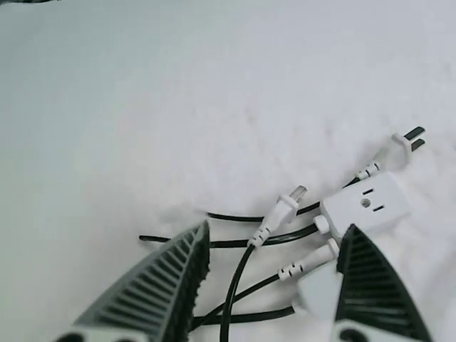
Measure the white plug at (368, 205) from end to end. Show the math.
Actual size ≈ 5.5 cm
Edges: (317, 225), (402, 192)
Size in pixels = √((402 - 317)² + (225 - 192)²) = 91 px
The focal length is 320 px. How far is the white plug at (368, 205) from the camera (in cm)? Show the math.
Depth = focal length × actual size / size in pixels = 320 × 5.5 / 91 = 19.3 cm
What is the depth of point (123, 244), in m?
0.24
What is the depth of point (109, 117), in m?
0.31
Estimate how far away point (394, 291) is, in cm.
8.8
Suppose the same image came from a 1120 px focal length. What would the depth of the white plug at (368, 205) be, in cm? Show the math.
Depth = focal length × actual size / size in pixels = 1120 × 5.5 / 91 = 67.7 cm
